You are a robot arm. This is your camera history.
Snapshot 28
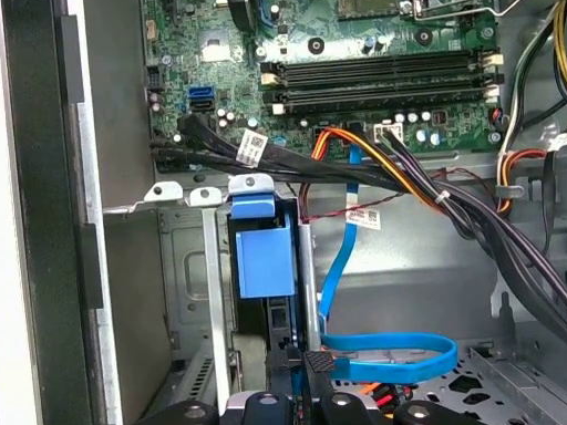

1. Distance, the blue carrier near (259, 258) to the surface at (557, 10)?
about 271mm
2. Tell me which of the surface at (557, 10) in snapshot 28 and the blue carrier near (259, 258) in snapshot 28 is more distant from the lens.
the surface at (557, 10) in snapshot 28
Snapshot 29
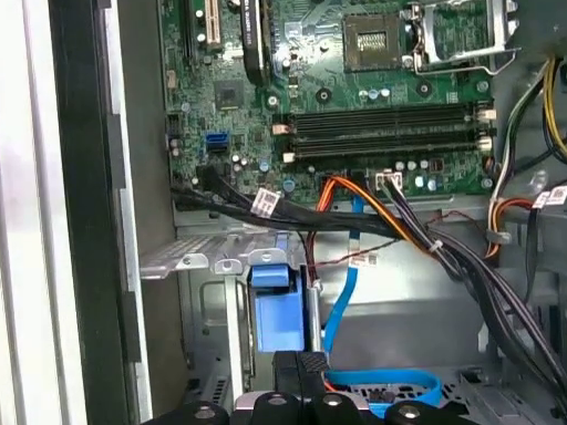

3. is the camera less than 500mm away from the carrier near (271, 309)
yes
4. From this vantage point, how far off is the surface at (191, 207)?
about 333mm
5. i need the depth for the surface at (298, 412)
about 113mm
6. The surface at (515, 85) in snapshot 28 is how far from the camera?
about 302mm
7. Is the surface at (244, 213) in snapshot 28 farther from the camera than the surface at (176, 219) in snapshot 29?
no
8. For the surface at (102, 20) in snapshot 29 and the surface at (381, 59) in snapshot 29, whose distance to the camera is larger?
the surface at (381, 59) in snapshot 29
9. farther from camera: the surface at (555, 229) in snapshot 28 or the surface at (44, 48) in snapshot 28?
the surface at (555, 229) in snapshot 28
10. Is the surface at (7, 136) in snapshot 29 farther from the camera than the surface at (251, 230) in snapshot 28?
yes
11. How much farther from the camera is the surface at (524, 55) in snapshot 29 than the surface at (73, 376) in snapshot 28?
148mm
